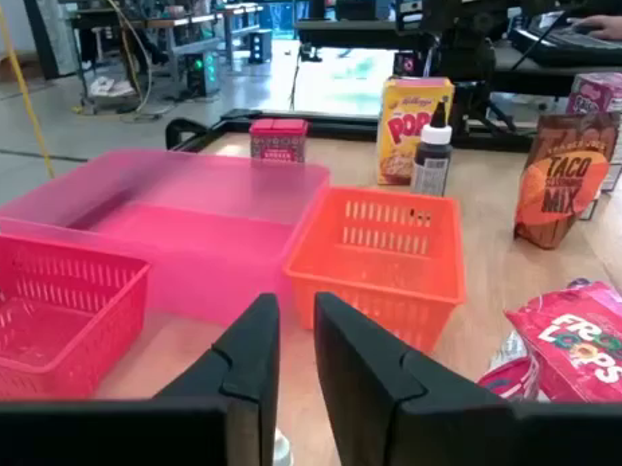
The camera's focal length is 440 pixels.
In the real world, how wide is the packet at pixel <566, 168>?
66 mm

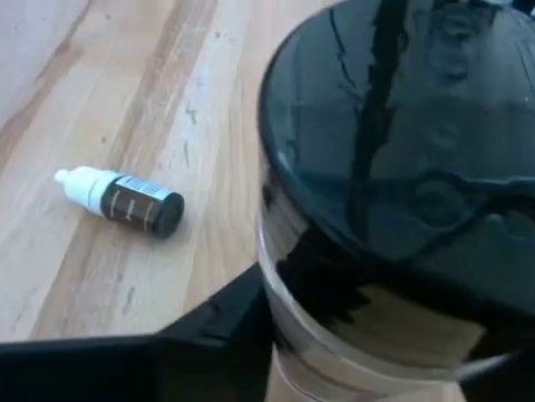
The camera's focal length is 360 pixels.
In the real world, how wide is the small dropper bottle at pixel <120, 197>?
18 mm

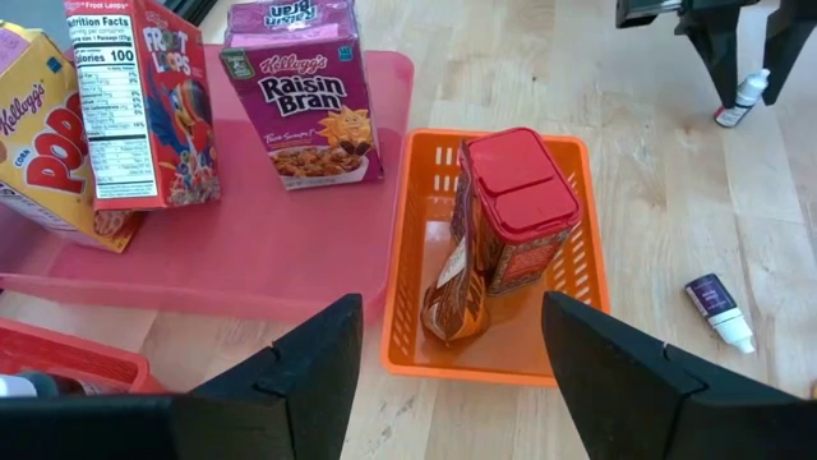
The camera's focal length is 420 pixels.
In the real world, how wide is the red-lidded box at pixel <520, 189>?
48 mm

